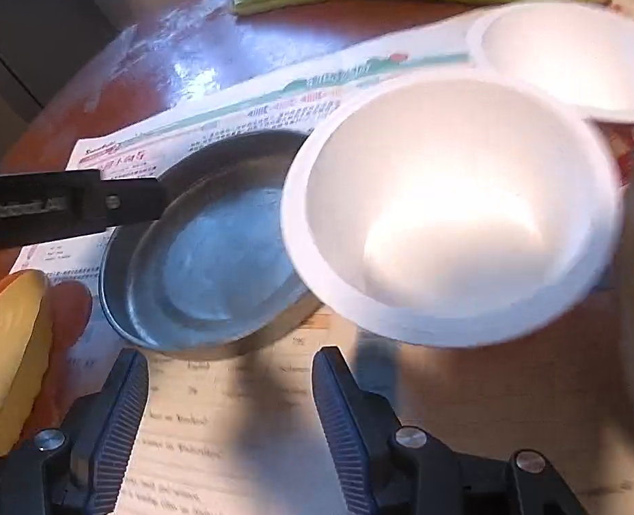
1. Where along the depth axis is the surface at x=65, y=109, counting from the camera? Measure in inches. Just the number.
19
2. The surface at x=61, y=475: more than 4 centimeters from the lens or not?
Yes.
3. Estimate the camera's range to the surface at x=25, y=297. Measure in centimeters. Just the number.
17
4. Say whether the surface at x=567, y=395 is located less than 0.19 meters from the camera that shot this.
Yes.
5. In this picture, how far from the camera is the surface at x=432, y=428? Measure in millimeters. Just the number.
133
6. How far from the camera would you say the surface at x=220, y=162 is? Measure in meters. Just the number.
0.24
